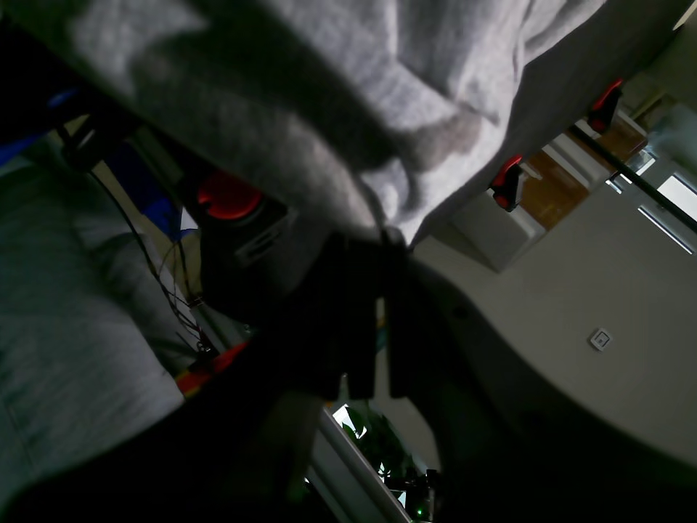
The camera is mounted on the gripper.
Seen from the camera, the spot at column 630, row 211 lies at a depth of 202 centimeters.
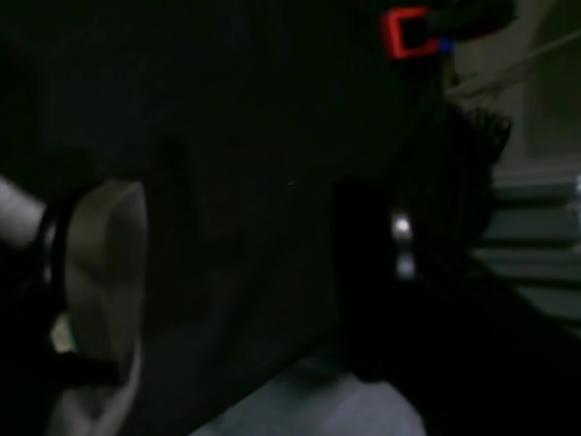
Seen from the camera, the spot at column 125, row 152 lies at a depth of 19 centimeters.
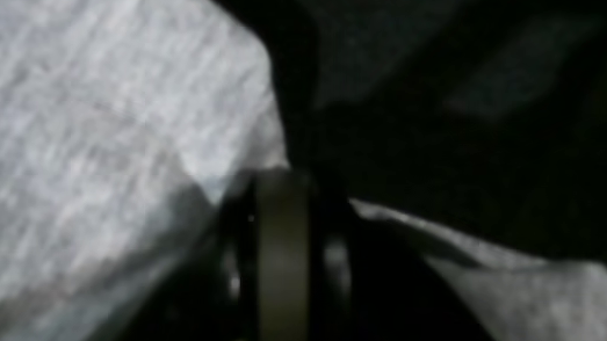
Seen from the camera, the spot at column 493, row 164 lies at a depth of 11 centimeters.
